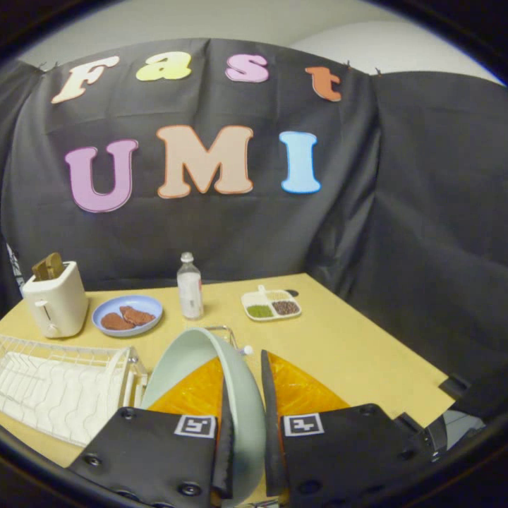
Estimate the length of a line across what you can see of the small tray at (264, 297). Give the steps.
True size ≈ 16.0 cm
Edge pixels: (242, 305), (294, 299)
Apparent size = √((294 − 242)² + (305 − 299)²) = 52 px
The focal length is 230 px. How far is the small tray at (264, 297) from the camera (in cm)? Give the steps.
Depth = focal length × true size / apparent size = 230 × 16.0 / 52 = 70.8 cm
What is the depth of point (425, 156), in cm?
69.0
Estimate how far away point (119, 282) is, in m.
0.824
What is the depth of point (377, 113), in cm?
83.4
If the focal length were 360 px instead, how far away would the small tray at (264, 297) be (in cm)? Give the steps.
Depth = focal length × true size / apparent size = 360 × 16.0 / 52 = 110.8 cm
